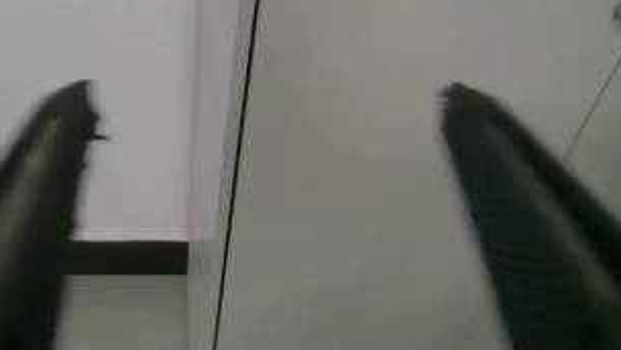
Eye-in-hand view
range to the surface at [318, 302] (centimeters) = 58.4
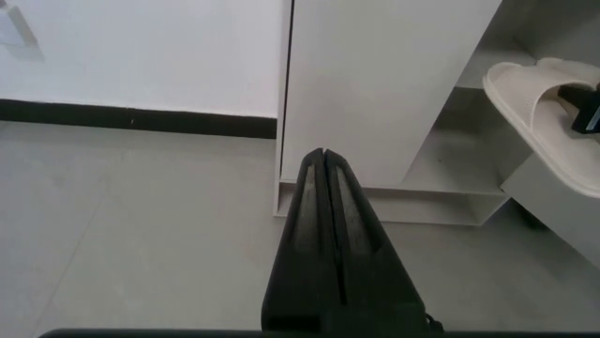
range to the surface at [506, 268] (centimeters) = 68.3
